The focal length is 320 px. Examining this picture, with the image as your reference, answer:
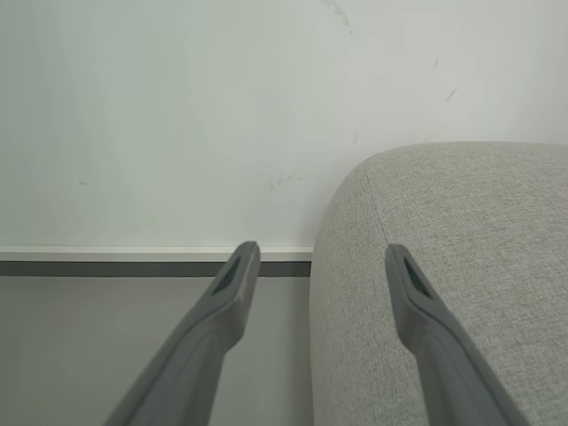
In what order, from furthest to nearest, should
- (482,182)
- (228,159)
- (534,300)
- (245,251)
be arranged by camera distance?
(228,159), (482,182), (534,300), (245,251)

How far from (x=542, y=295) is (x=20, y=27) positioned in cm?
53.9

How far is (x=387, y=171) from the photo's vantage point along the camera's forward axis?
275 mm

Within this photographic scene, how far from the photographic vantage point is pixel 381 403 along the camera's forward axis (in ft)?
0.484

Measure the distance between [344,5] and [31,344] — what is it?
2.031ft

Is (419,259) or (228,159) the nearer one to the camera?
(419,259)

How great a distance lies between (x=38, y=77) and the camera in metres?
0.414

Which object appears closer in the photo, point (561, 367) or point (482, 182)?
point (561, 367)

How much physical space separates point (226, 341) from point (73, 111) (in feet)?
1.507

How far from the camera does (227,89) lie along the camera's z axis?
414 millimetres

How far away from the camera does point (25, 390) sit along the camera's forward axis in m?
0.435

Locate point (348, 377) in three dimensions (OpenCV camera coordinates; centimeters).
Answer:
(3.7, 9.8, 18.1)

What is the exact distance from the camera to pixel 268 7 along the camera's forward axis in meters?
0.361

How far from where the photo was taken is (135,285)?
583mm

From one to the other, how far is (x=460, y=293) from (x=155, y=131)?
1.375ft

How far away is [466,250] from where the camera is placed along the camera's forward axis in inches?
6.91

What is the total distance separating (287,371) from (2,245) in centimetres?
51.0

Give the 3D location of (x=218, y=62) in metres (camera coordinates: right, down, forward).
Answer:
(-0.075, -0.177, 0.396)

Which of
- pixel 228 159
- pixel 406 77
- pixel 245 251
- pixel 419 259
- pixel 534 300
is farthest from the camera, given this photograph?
pixel 228 159

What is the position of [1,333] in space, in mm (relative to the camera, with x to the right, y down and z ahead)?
(-421, 180, 505)

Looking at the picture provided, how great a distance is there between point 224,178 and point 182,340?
428mm

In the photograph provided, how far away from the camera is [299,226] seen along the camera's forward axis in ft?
1.768
